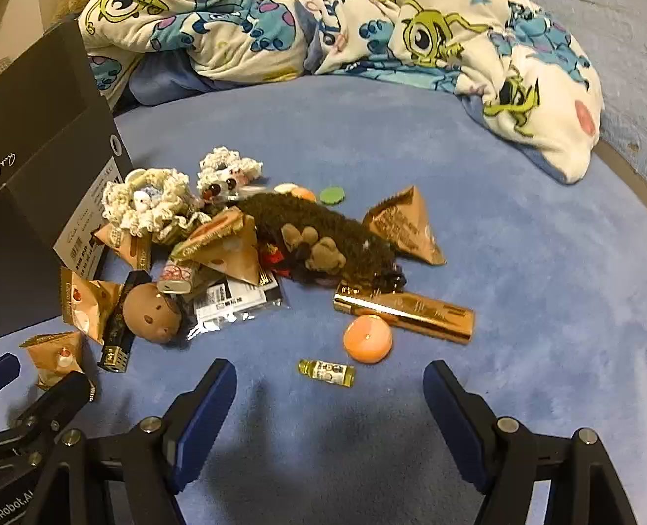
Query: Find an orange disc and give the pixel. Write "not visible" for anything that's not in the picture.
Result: column 368, row 338
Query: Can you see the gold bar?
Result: Yep
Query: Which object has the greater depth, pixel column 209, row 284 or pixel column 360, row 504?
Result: Pixel column 209, row 284
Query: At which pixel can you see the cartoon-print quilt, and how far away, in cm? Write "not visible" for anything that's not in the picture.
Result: column 334, row 23, 48.1 cm
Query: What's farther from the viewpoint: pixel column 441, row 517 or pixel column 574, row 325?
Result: Pixel column 574, row 325
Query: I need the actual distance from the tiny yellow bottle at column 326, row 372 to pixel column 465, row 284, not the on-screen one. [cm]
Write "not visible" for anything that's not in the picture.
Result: 10.4 cm
